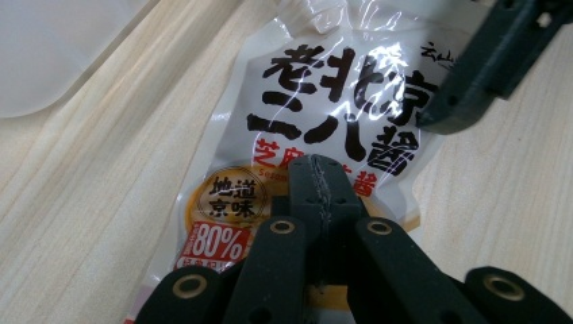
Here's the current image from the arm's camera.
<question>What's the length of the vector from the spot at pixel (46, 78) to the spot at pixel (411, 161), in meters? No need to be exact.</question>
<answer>It comes to 0.12 m.</answer>
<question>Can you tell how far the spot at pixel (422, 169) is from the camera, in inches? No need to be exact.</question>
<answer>That's 5 in.</answer>
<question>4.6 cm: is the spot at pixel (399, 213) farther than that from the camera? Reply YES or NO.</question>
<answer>YES</answer>
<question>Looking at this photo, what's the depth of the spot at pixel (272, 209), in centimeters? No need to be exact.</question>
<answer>Approximately 8 cm.</answer>
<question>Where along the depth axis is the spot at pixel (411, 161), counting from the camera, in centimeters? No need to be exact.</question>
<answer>The depth is 9 cm.</answer>
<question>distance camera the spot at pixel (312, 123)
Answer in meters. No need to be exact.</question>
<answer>The spot at pixel (312, 123) sits about 0.09 m away.</answer>
